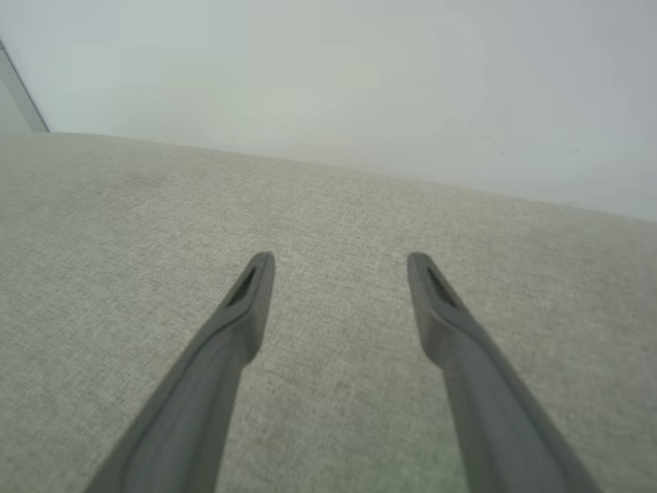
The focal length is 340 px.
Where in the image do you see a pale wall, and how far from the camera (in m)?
(378, 83), 0.409 m

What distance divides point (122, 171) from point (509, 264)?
12.83 inches

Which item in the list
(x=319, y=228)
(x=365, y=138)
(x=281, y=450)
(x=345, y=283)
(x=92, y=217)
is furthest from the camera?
(x=365, y=138)

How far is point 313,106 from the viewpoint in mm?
465

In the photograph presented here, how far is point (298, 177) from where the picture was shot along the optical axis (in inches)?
11.46

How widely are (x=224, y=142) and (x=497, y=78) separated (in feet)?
1.39

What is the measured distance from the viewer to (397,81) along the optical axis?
0.40 metres

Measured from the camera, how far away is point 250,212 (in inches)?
9.34

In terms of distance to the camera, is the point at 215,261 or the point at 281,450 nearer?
the point at 281,450

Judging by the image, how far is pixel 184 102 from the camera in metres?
0.56

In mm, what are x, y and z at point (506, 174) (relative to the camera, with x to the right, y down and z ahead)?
(220, -90, 404)

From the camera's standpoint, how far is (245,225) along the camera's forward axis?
222 millimetres

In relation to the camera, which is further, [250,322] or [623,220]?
[623,220]

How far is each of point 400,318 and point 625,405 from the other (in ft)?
0.29

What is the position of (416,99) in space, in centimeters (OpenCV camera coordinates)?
(10.7, -17.9, 40.1)

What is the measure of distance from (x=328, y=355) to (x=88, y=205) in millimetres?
231

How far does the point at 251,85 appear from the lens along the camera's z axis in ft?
1.60

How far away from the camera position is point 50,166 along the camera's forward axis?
0.33m
